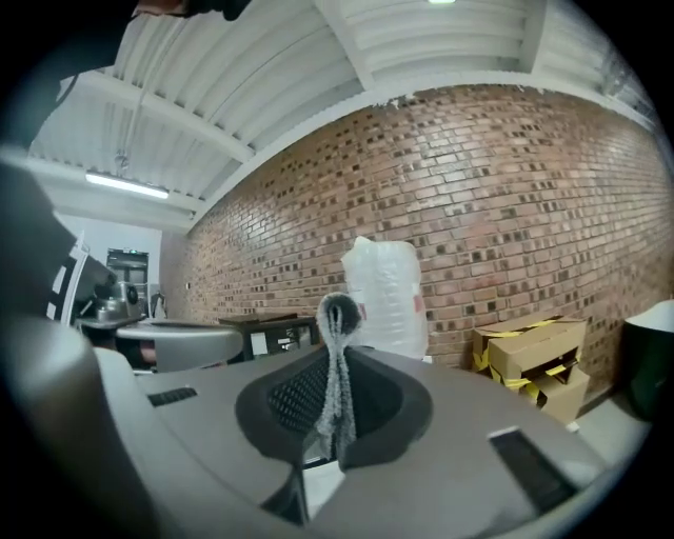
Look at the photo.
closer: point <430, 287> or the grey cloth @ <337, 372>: grey cloth @ <337, 372>
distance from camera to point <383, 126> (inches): 31.5
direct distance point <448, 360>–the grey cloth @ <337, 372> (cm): 83.7
